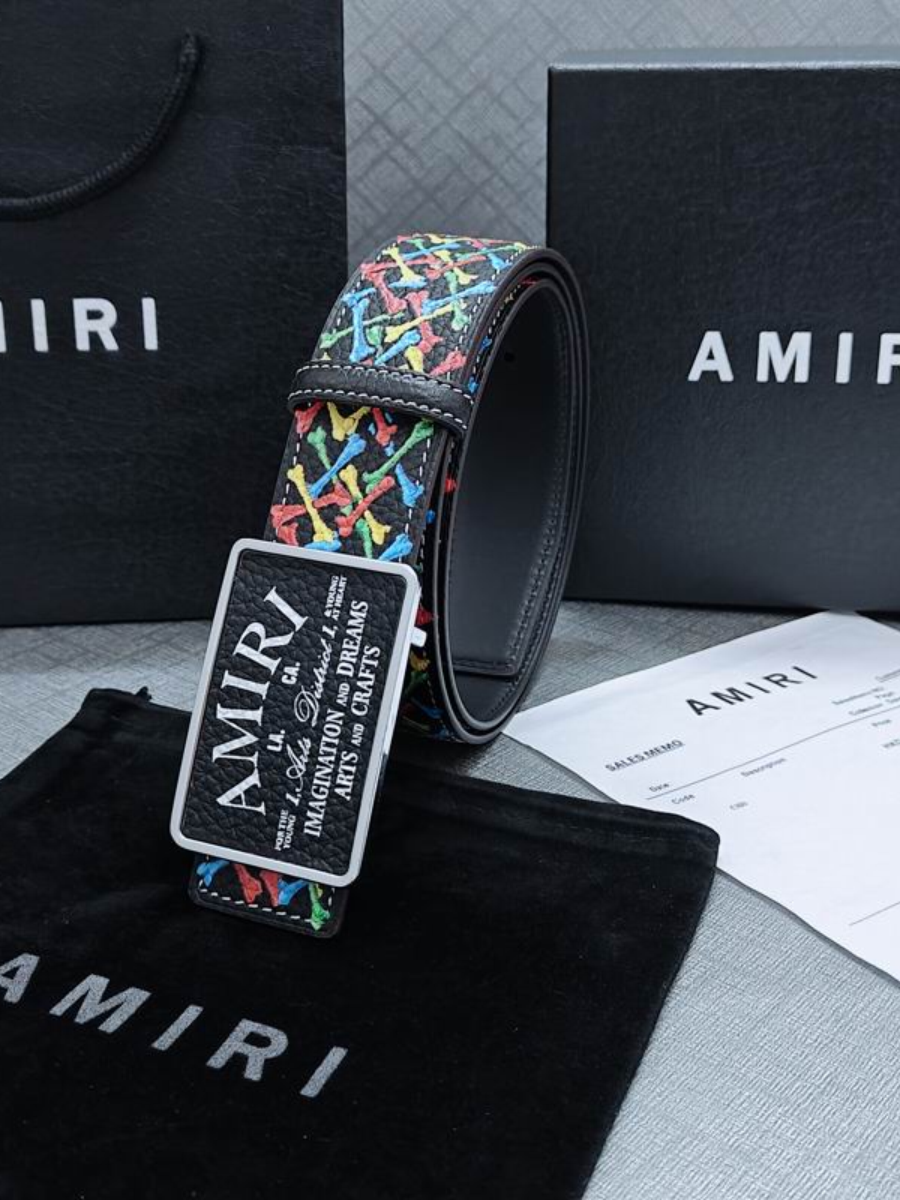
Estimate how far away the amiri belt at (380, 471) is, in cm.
40.2
